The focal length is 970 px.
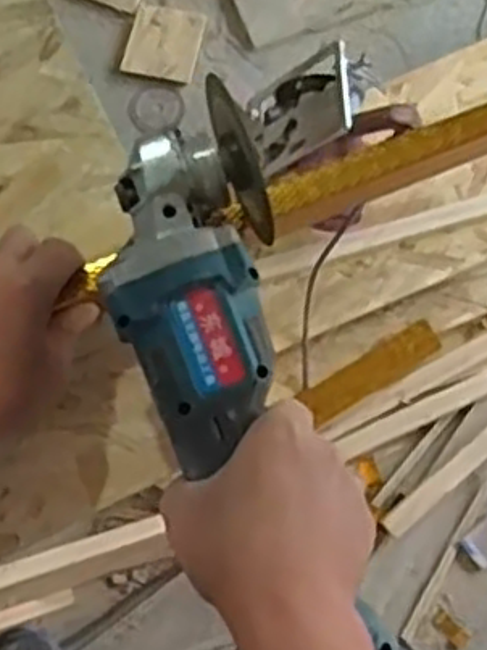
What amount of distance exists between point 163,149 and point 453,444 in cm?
99.1

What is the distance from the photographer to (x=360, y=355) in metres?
1.354

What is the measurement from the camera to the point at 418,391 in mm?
1355

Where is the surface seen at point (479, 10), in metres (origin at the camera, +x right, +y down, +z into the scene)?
(0.369, -0.495, 1.542)

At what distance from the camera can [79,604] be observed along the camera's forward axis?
1.295 metres

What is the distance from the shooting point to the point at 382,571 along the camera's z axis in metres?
1.322

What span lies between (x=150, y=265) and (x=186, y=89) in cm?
111.9

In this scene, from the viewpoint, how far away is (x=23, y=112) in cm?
59.5

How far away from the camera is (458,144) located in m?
0.547

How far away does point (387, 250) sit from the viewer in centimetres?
137.3

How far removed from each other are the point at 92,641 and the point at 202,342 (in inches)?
38.23

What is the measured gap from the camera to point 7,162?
23.13 inches

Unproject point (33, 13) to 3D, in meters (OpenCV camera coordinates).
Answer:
(-0.137, -0.203, 0.615)

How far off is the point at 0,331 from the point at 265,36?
1.154 m

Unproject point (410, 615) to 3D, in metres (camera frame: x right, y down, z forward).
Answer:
(0.218, 0.382, 1.315)

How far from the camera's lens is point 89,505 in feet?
1.776
